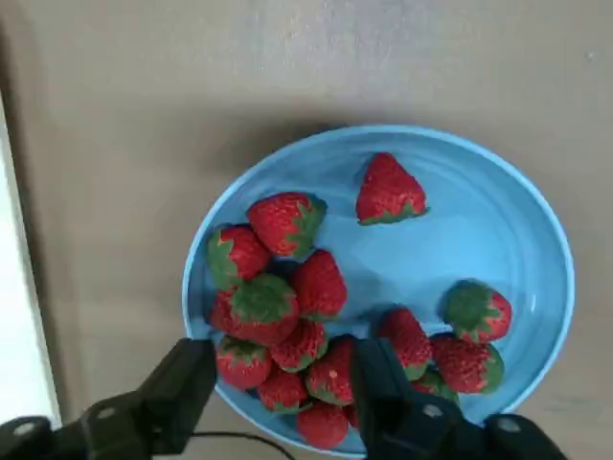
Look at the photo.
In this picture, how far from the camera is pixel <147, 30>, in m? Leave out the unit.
0.17
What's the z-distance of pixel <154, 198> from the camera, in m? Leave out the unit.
0.20
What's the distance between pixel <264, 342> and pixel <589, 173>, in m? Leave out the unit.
0.18
